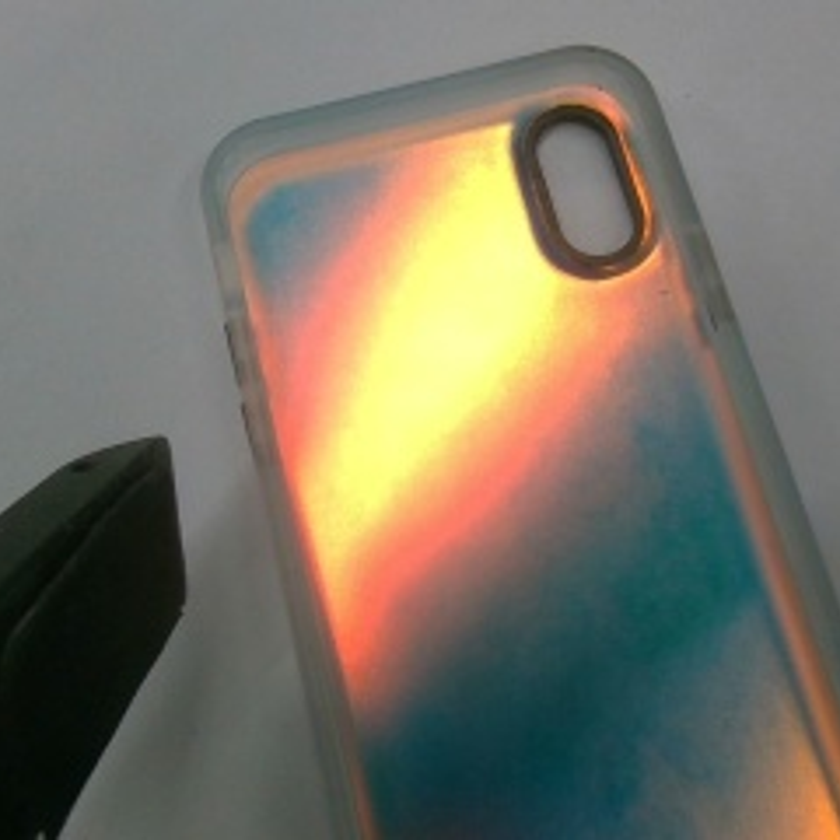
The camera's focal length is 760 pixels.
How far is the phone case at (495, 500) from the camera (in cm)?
11.8
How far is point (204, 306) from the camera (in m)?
0.12
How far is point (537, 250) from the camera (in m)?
0.13
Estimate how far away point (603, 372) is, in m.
0.12
